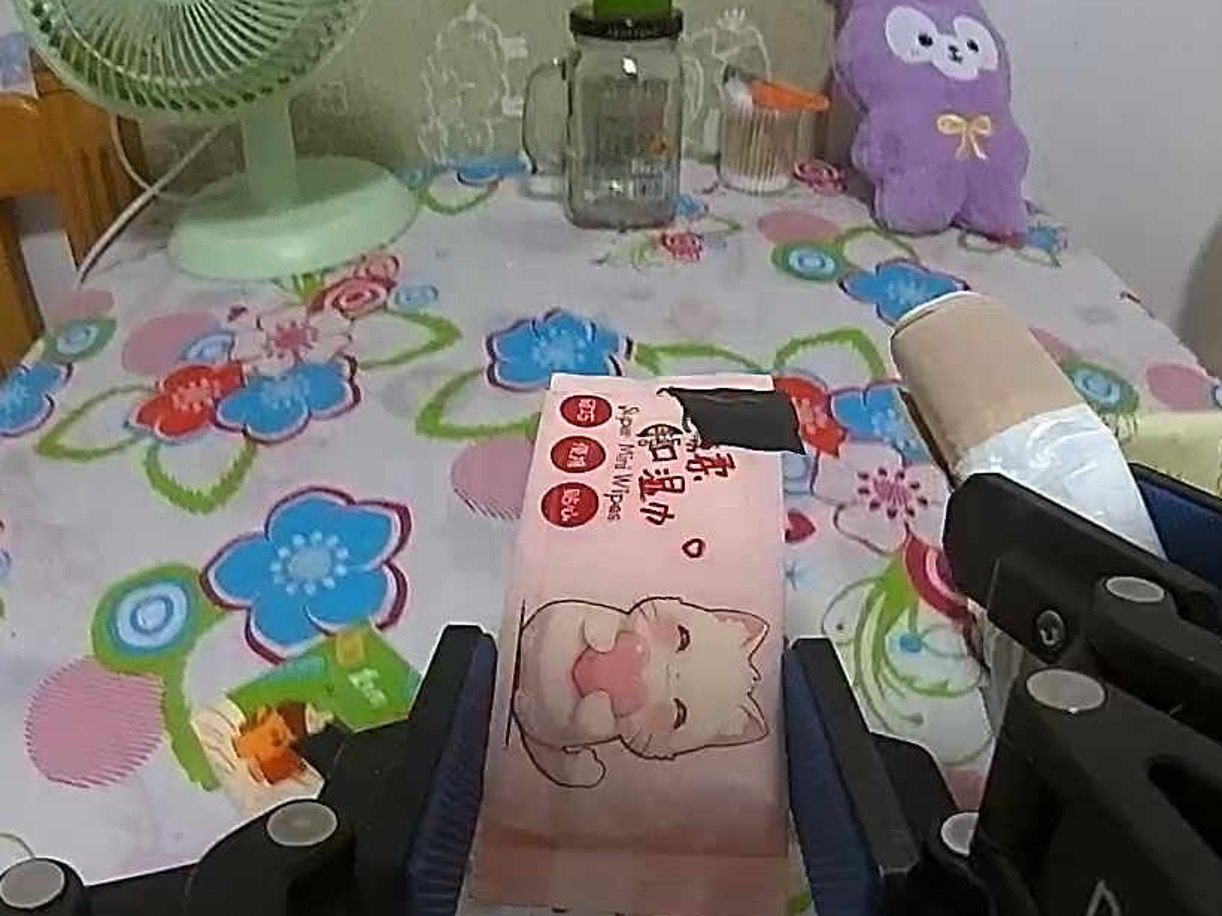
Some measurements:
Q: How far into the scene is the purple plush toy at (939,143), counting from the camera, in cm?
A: Around 58.7 cm.
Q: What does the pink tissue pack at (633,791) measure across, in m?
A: Around 0.038 m.
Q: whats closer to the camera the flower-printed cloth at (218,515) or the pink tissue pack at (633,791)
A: The pink tissue pack.
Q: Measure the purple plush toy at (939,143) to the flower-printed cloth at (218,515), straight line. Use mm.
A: Around 502 mm.
